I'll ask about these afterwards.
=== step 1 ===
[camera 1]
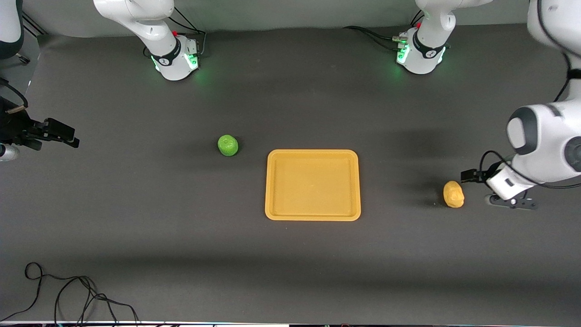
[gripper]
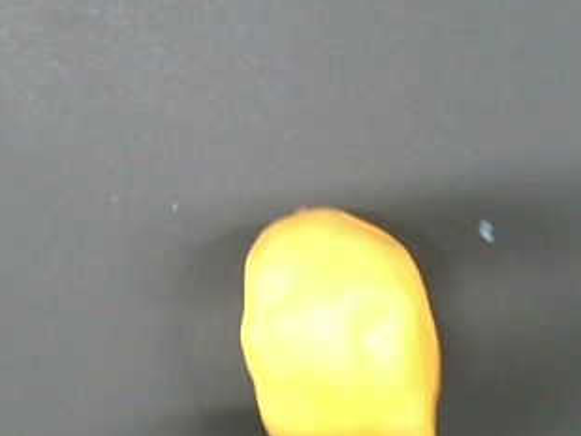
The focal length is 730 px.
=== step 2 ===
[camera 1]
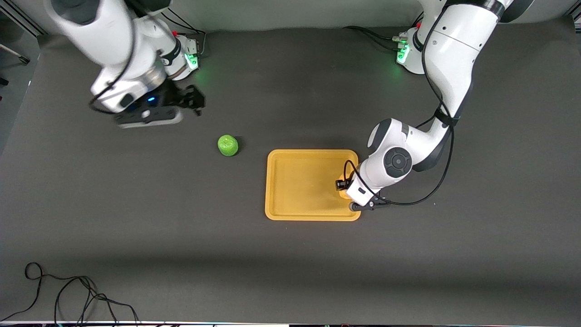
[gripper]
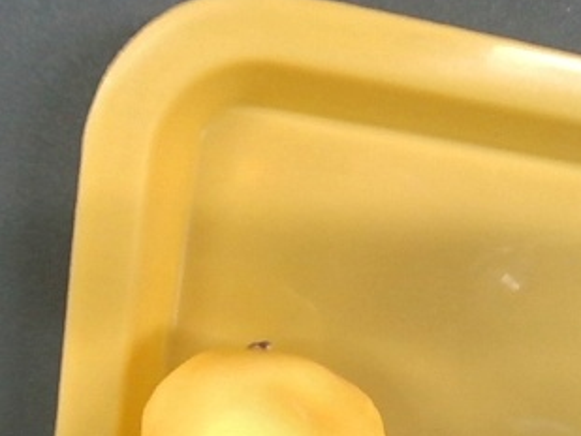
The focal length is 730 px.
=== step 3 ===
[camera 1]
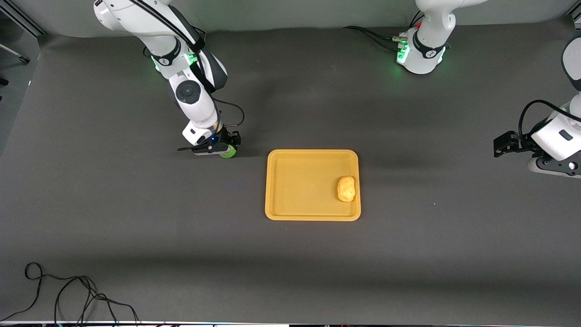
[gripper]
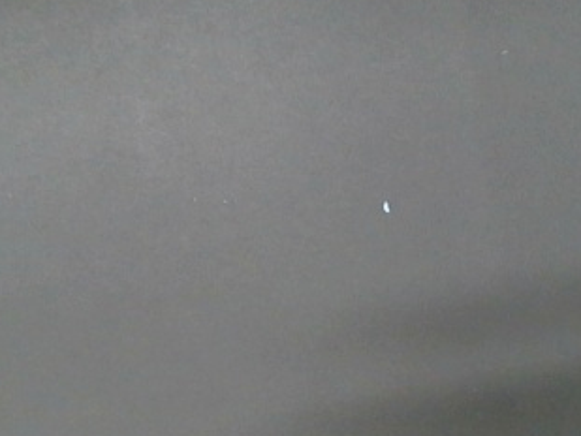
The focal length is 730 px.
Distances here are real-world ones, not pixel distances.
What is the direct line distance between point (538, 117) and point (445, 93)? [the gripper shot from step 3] Approx. 6.2 cm.
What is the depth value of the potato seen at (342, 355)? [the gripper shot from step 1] Approx. 19.9 cm.
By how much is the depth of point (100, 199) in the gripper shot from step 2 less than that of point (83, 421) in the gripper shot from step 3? 34.9 cm.
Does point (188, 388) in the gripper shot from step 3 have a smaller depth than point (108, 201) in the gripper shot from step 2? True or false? False.
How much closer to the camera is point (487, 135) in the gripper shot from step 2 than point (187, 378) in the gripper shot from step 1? 7.1 cm.
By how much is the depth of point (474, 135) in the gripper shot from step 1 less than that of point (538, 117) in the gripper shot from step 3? 22.6 cm.
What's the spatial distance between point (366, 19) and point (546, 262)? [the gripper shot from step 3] Approx. 19.5 cm.
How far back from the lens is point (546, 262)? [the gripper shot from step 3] Approx. 47.6 cm.
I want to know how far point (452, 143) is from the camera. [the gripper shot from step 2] Approx. 18.6 cm.
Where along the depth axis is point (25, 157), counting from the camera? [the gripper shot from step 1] Approx. 24.6 cm.
